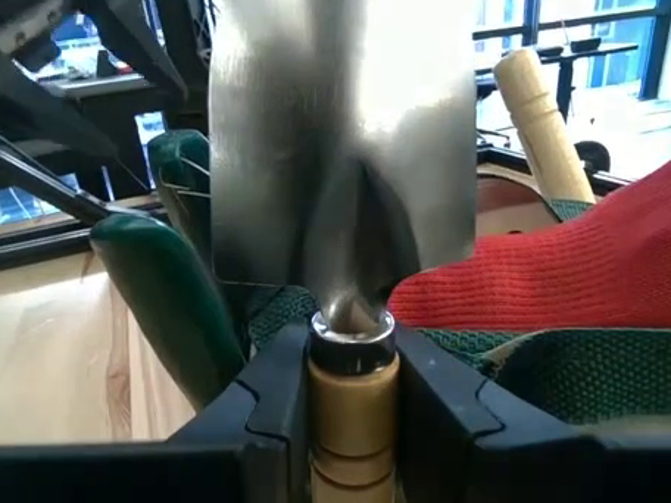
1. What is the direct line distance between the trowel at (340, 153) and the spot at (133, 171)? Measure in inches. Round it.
approx. 36 inches
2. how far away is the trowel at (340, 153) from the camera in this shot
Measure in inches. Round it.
approx. 3 inches
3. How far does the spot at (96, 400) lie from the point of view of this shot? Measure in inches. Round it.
approx. 11 inches
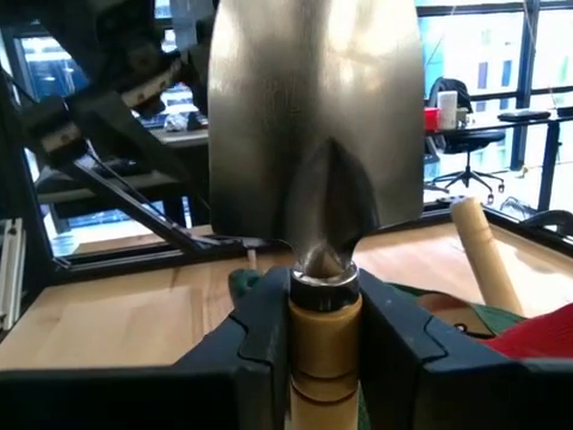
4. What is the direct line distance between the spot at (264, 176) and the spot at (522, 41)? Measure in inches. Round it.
approx. 173 inches
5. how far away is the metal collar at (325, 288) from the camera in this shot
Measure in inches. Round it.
approx. 3 inches
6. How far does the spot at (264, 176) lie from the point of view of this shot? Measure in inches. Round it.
approx. 3 inches
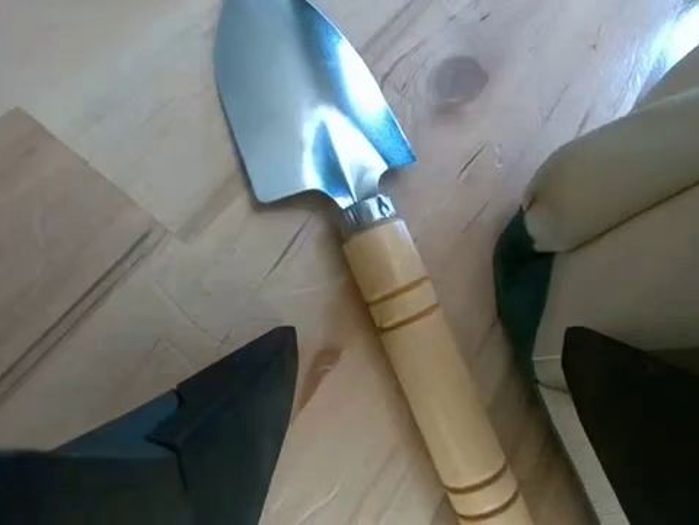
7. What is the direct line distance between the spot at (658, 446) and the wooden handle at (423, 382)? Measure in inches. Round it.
approx. 2 inches
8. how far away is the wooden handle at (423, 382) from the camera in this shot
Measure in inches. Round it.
approx. 4 inches
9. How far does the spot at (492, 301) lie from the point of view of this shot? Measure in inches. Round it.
approx. 5 inches
